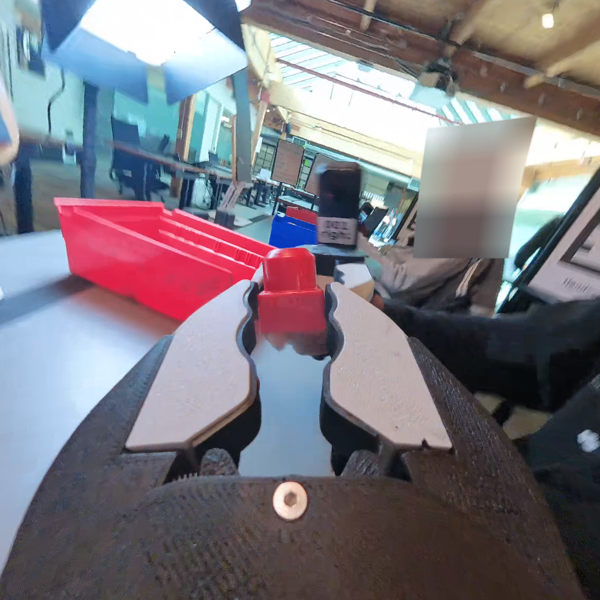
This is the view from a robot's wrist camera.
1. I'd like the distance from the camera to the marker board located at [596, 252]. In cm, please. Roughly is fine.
62 centimetres.
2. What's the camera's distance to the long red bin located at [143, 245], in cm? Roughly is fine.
36 centimetres.
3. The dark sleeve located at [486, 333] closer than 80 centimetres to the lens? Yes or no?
Yes.
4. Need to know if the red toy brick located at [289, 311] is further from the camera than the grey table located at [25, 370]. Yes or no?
No.
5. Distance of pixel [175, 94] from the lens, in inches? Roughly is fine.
23 inches.
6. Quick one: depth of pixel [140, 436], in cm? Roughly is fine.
6 centimetres.
